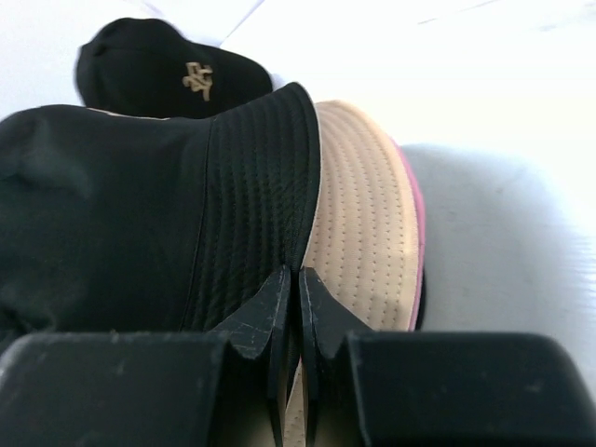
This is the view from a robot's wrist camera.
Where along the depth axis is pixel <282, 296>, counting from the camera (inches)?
Approximately 4.2 inches.
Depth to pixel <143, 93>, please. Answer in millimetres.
Maybe 437 millimetres.
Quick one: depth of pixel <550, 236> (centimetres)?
The camera is 20.4 centimetres from pixel <550, 236>.
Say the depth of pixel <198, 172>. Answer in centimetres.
Close to 16.5 centimetres.
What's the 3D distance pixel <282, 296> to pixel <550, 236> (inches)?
Straight line: 7.0 inches.
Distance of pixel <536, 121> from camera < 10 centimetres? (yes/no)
No
